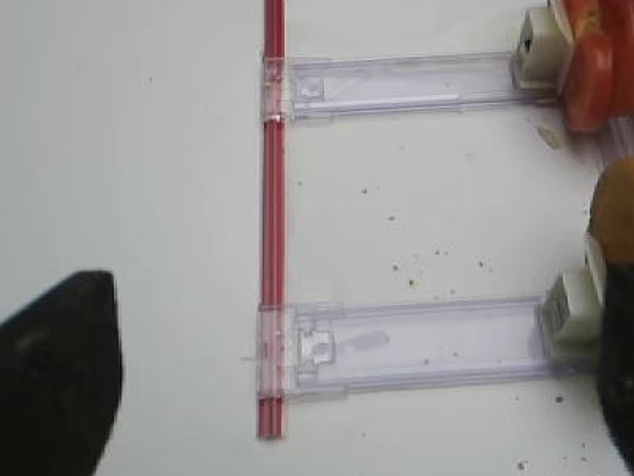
Q1. How far apart are the fingertips and the red tomato slice seen at x=587, y=90 (cm)? Roughly is fine.
A1. 25

Q2. side-to-side offset of the red strip seen at x=271, y=407 from fingertips
Report lengths in cm. Roughly is fine. Use signs: + is left.
A2. 3

Q3. Do the fingers need to come up or go down in the wrist cam's view to aim at the red strip seen at x=271, y=407?
A3. down

Q4. how far in front of the tool tip is the red strip seen at x=271, y=407, along the approach
Report lengths in cm. Roughly is fine.
A4. 15

